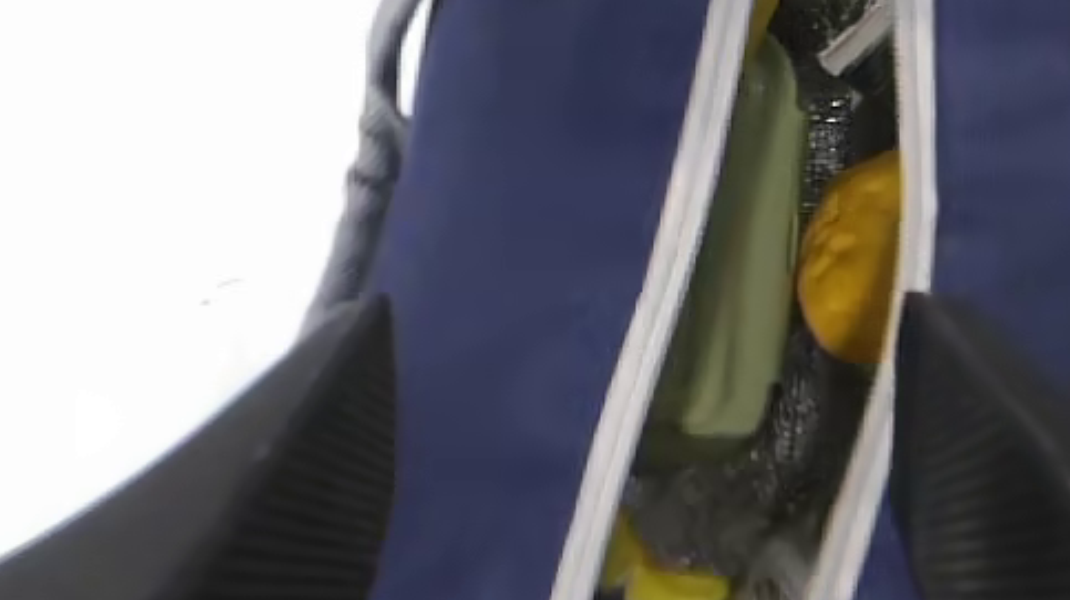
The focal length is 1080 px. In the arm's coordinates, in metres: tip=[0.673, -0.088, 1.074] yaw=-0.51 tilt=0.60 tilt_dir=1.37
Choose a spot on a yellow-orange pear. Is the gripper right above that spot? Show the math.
Yellow-orange pear: pixel (854, 260)
Where the gripper would land: (766, 325)
Error right in the image ≈ 0.026 m
Error up in the image ≈ 0.019 m
Image right, in the arm's axes = (cos(yaw), sin(yaw)) = (cos(-0.51), sin(-0.51)) = (0.873, -0.488)
Image up, in the arm's axes = (-sin(yaw), cos(yaw)) = (0.488, 0.873)
Move = error right × image right + error up × image up = 0.026 × (0.873, -0.488) + 0.019 × (0.488, 0.873) = (0.032, 0.004) m
Goal = tip + move = (0.673, -0.088) + (0.032, 0.004) = (0.705, -0.084) m
Distance to move = √(0.032² + 0.004²) = 0.032 m
Lined up (within 0.02 m)? 0.032 ≥ 0.02, so no
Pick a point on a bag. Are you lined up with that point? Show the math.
Bag: pixel (566, 98)
Where the gripper would land: (766, 325)
Error right in the image ≈ -0.028 m
Error up in the image ≈ 0.045 m
Image right, in the arm's axes = (cos(yaw), sin(yaw)) = (cos(-0.51), sin(-0.51)) = (0.873, -0.488)
Image up, in the arm's axes = (-sin(yaw), cos(yaw)) = (0.488, 0.873)
Move = error right × image right + error up × image up = -0.028 × (0.873, -0.488) + 0.045 × (0.488, 0.873) = (-0.002, 0.053) m
Goal = tip + move = (0.673, -0.088) + (-0.002, 0.053) = (0.671, -0.035) m
Distance to move = √((-0.002)² + 0.053²) = 0.053 m
Lined up (within 0.02 m)? 0.053 ≥ 0.02, so no
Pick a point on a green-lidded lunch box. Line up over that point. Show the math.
Green-lidded lunch box: pixel (743, 255)
Where the gripper would land: (766, 325)
Error right in the image ≈ -0.007 m
Error up in the image ≈ 0.021 m
Image right, in the arm's axes = (cos(yaw), sin(yaw)) = (cos(-0.51), sin(-0.51)) = (0.873, -0.488)
Image up, in the arm's axes = (-sin(yaw), cos(yaw)) = (0.488, 0.873)
Move = error right × image right + error up × image up = -0.007 × (0.873, -0.488) + 0.021 × (0.488, 0.873) = (0.004, 0.022) m
Goal = tip + move = (0.673, -0.088) + (0.004, 0.022) = (0.677, -0.066) m
Distance to move = √(0.004² + 0.022²) = 0.022 m
Already lined up (within 0.02 m)? 0.022 ≥ 0.02, so no
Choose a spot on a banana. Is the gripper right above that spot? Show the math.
Banana: pixel (676, 587)
Where the gripper would land: (766, 325)
Error right in the image ≈ -0.022 m
Error up in the image ≈ -0.066 m
Image right, in the arm's axes = (cos(yaw), sin(yaw)) = (cos(-0.51), sin(-0.51)) = (0.873, -0.488)
Image up, in the arm's axes = (-sin(yaw), cos(yaw)) = (0.488, 0.873)
Move = error right × image right + error up × image up = -0.022 × (0.873, -0.488) + (-0.066) × (0.488, 0.873) = (-0.051, -0.047) m
Goal = tip + move = (0.673, -0.088) + (-0.051, -0.047) = (0.622, -0.135) m
Distance to move = √((-0.051)² + (-0.047)²) = 0.069 m
Lined up (within 0.02 m)? 0.069 ≥ 0.02, so no
